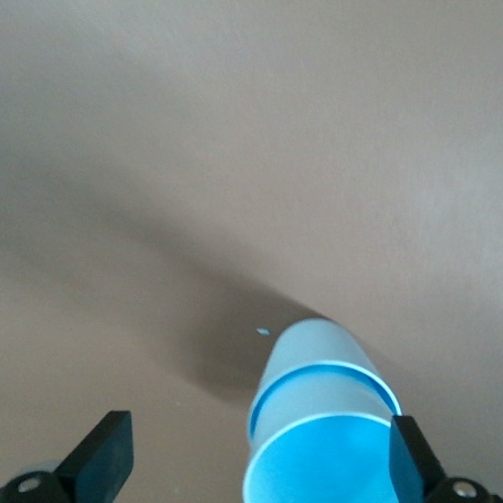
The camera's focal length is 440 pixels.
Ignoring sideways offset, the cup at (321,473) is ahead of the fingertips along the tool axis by 3.3 cm.
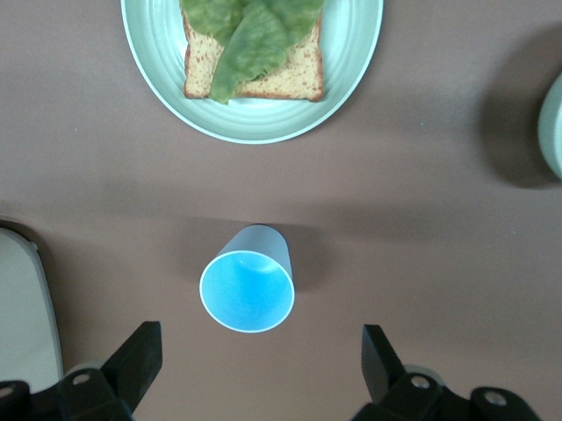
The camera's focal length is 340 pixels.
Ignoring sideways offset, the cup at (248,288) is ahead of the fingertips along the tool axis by 16.8 cm.
